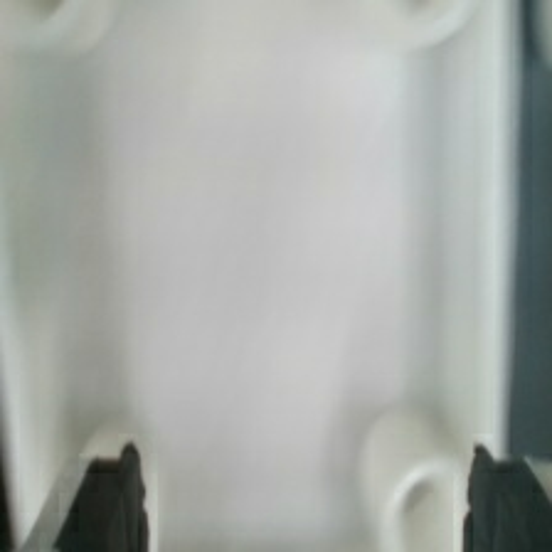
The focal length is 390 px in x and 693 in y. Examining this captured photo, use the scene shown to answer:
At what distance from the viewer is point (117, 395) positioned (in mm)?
152

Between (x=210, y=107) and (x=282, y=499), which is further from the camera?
(x=282, y=499)

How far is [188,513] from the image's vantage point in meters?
0.161

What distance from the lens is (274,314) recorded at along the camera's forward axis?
152mm

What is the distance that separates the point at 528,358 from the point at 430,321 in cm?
4.5

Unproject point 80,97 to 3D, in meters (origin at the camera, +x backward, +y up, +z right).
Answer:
(-0.137, 0.034, -0.070)

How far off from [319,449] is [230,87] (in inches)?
3.48

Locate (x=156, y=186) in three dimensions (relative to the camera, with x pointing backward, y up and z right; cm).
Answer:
(-14.3, 1.8, -4.5)

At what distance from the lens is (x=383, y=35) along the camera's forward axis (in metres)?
0.143

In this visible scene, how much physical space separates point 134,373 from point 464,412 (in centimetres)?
13.5

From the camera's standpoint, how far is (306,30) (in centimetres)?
14.0

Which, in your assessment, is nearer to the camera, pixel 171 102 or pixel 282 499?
pixel 171 102

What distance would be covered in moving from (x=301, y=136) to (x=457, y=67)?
6.0 cm

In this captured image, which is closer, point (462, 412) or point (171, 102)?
point (171, 102)

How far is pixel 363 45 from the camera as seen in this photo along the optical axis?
0.142m

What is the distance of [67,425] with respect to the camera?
0.498 feet

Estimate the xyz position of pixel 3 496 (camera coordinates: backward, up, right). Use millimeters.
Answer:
(-153, -50, -109)

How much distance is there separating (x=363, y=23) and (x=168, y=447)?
0.118 meters

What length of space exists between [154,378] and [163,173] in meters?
0.045

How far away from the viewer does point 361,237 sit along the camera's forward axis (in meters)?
0.151

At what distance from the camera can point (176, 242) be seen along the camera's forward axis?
0.146 meters
